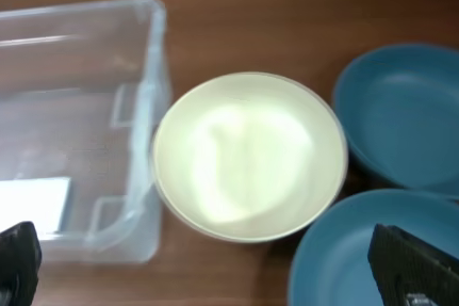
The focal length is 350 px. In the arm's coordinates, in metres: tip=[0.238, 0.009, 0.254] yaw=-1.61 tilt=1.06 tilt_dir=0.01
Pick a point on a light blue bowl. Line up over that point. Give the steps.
Light blue bowl: at (444, 124)
Spot straight below the gripper: below the picture
Offset right in the picture ≈ 0.246 m
Offset up in the picture ≈ 0.200 m
Picture right, in the arm's axes = (cos(yaw), sin(yaw)) = (cos(-1.61), sin(-1.61)) = (-0.039, -0.999)
Picture up, in the arm's axes = (-sin(yaw), cos(yaw)) = (0.999, -0.039)
Move = offset right × picture right + offset up × picture up = 0.246 × (-0.039, -0.999) + 0.200 × (0.999, -0.039) = (0.190, -0.254) m
New position = tip + move = (0.238, 0.009) + (0.190, -0.254) = (0.428, -0.245) m
Distance to move = √(0.190² + (-0.254)²) = 0.317 m
Already lined up (within 0.02 m)? 0.317 ≥ 0.02, so no
